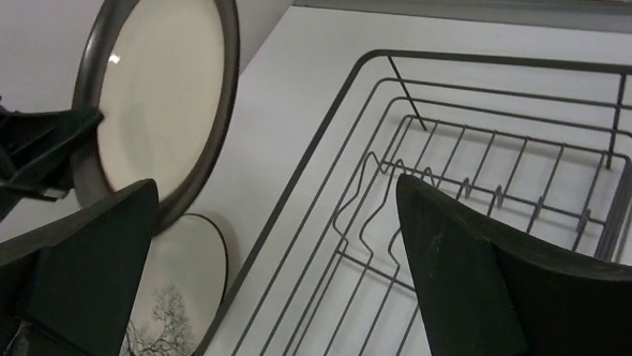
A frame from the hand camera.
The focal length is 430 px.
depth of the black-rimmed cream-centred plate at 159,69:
30.9 centimeters
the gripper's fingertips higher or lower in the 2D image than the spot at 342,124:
lower
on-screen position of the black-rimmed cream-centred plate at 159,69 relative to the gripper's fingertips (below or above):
above
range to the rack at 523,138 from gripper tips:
34.7 centimeters
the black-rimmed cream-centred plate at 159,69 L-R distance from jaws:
left: 9.1 centimeters
